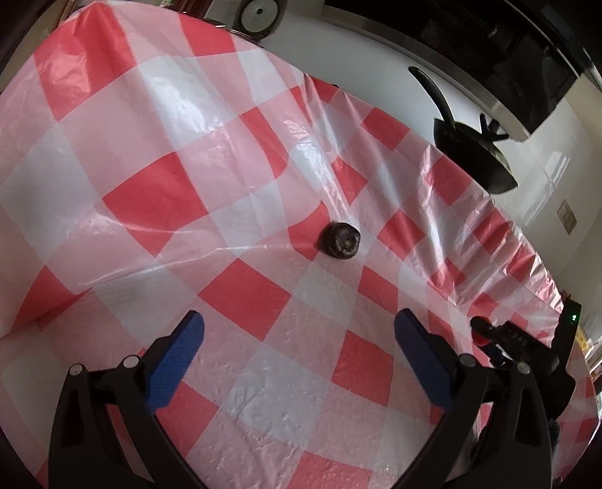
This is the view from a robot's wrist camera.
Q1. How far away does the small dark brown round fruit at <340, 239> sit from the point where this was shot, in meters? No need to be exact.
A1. around 0.25m

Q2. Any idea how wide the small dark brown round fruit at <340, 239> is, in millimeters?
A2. around 47mm

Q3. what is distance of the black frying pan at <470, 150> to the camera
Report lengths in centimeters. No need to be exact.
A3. around 39cm

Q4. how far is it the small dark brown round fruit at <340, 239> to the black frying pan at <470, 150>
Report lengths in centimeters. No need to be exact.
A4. around 43cm

